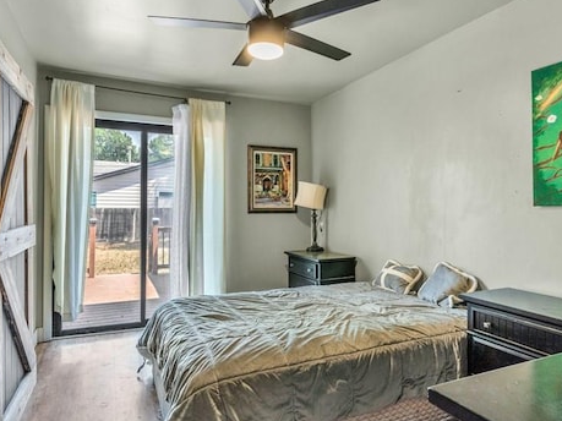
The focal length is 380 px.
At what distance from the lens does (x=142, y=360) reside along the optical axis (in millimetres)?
3359

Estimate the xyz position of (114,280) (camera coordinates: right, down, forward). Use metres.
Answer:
(-1.84, 0.77, 4.27)

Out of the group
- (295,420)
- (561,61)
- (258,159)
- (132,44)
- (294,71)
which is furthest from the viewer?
(258,159)

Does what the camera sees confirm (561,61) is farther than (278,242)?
No

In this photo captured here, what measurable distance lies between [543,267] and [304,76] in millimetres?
2718

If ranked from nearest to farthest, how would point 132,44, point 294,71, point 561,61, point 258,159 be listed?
point 561,61
point 132,44
point 294,71
point 258,159

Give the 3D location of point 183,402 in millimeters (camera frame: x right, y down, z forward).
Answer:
(-421, 820, 1678)

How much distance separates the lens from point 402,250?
3.49m

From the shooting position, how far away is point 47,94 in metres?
3.75

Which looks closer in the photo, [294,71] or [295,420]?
[295,420]

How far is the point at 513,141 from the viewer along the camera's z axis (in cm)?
252

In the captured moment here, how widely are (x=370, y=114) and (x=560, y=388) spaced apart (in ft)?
10.8

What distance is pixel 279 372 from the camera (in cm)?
185

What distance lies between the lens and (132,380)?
9.95 ft

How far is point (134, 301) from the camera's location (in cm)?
436

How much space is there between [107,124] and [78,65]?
0.68 meters

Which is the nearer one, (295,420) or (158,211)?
(295,420)

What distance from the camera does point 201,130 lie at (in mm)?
4259

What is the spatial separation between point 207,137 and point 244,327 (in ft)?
8.59

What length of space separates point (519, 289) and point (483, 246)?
38 centimetres

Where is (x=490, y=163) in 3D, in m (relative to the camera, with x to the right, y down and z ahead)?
(1.47, -0.33, 2.67)

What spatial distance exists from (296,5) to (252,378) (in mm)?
2291

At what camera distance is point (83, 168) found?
12.6 ft
